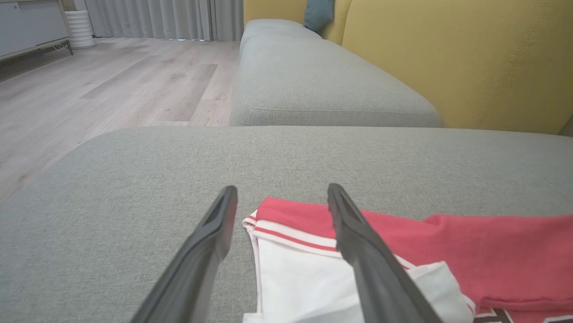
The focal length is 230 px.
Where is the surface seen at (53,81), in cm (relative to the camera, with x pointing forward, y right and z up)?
(155.9, -166.2, 57.6)

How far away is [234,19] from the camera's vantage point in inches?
125.45

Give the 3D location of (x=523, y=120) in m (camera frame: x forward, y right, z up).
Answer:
(0.568, 0.594, 0.104)

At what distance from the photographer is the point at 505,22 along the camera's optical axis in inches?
19.95

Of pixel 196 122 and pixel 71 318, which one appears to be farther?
pixel 196 122

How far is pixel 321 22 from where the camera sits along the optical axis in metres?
1.672

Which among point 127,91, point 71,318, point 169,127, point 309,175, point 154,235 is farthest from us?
point 127,91

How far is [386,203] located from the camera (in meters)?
0.236

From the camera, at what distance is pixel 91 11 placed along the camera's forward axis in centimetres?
289.5

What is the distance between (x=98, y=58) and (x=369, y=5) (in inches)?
93.96

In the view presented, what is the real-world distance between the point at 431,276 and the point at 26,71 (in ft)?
9.217

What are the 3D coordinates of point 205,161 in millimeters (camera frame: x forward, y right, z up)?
(287, -101, 0)

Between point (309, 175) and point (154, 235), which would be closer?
point (154, 235)

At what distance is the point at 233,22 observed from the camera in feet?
10.506

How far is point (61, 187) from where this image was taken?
24.4cm

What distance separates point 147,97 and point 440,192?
1606 millimetres

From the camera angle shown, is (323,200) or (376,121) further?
(376,121)

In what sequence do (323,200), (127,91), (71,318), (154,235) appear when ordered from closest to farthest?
(71,318) < (154,235) < (323,200) < (127,91)

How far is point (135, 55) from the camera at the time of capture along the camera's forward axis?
2.310 m

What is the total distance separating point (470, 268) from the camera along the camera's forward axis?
0.539ft

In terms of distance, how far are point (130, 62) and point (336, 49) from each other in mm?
1927

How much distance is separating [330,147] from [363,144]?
51 mm

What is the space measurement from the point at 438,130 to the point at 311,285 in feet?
1.370
